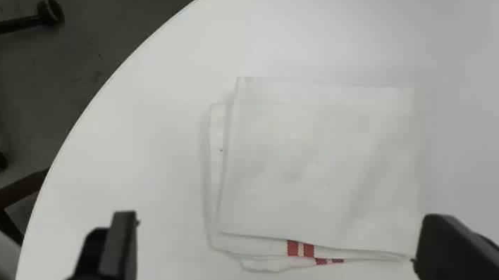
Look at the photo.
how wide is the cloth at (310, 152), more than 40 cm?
No.
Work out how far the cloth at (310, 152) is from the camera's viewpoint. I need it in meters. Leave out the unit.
0.462
